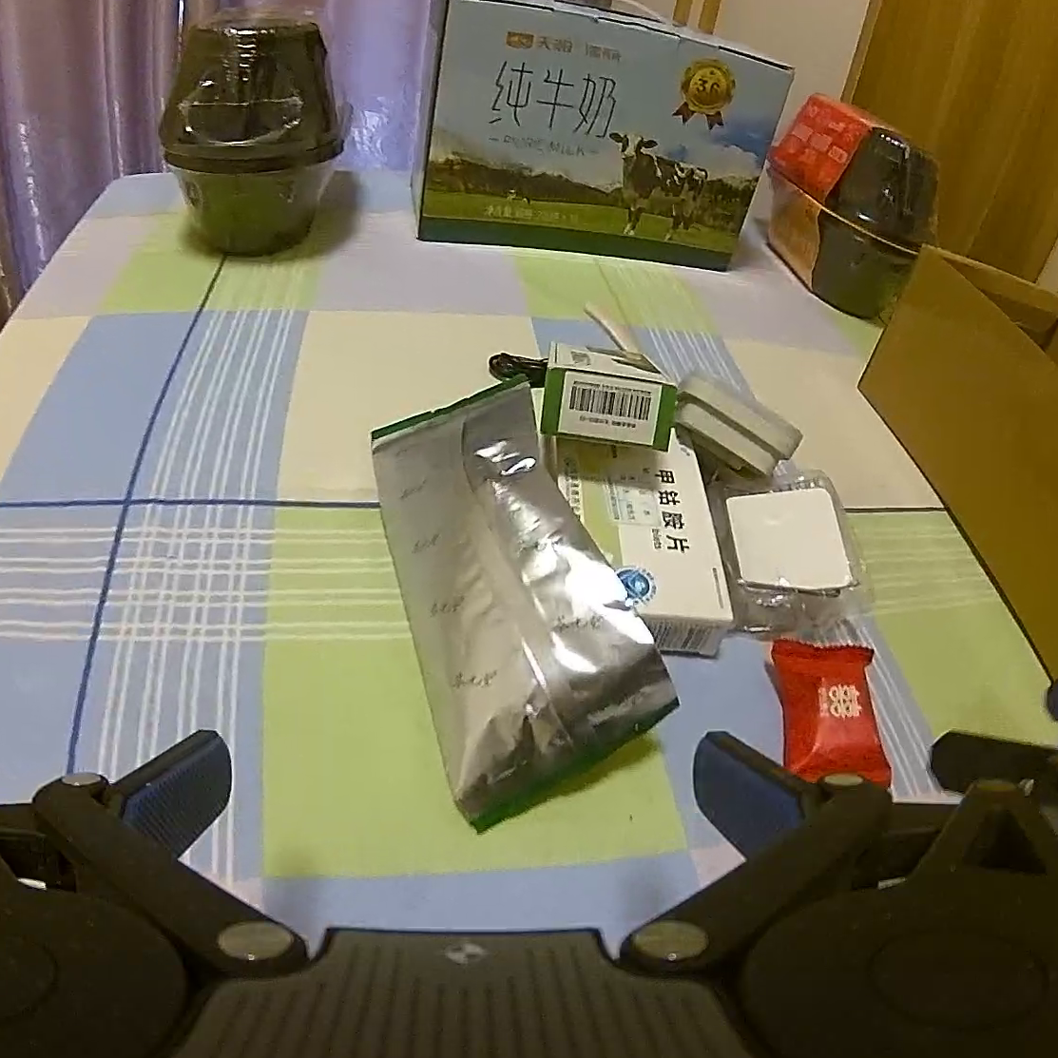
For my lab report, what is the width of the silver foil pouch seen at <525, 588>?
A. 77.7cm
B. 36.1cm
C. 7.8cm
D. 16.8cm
C. 7.8cm
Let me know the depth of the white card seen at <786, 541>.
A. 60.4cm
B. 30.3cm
B. 30.3cm
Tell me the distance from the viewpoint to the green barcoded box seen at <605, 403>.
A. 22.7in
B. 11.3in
B. 11.3in
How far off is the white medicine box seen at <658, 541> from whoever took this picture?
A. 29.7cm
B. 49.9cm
A. 29.7cm
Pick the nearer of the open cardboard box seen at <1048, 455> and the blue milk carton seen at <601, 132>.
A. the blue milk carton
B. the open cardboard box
B. the open cardboard box
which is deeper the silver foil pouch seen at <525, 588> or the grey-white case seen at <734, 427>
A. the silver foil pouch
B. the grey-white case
B. the grey-white case
